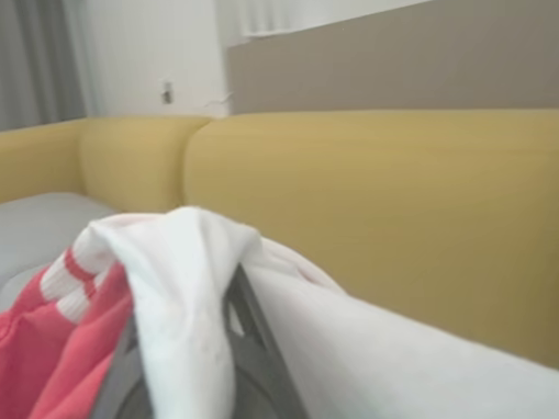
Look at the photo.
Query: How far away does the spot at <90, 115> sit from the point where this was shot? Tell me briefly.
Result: The spot at <90, 115> has a depth from the camera of 3.396 meters.
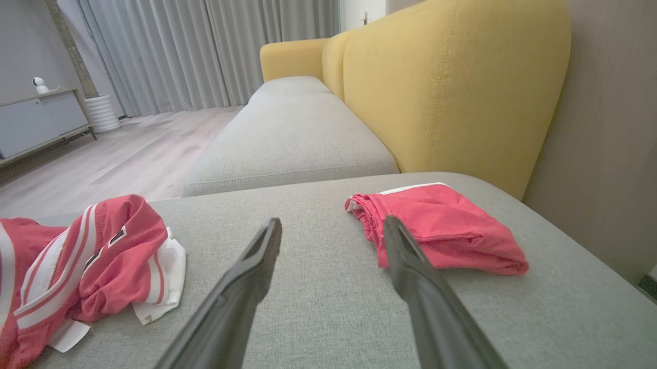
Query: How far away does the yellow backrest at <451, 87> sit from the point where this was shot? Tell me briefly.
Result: The yellow backrest at <451, 87> has a depth from the camera of 0.494 meters.
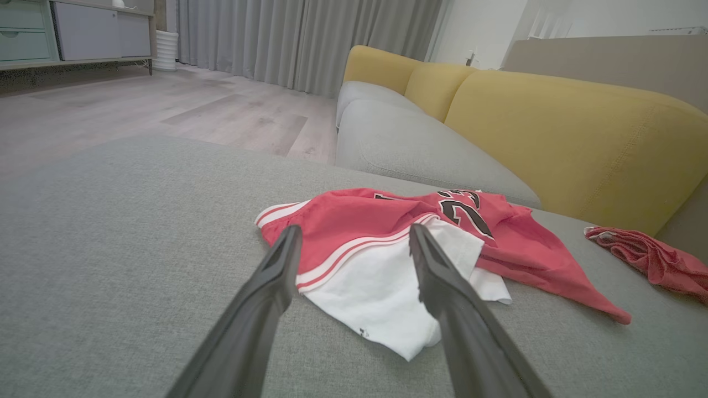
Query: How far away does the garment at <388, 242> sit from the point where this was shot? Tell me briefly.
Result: The garment at <388, 242> has a depth from the camera of 0.251 meters.
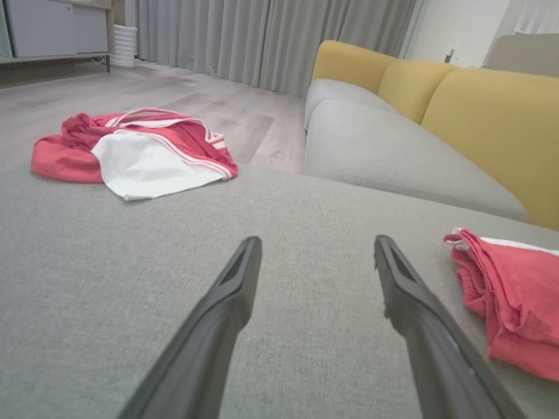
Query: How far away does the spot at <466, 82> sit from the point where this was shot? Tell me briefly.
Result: The spot at <466, 82> has a depth from the camera of 1.193 meters.
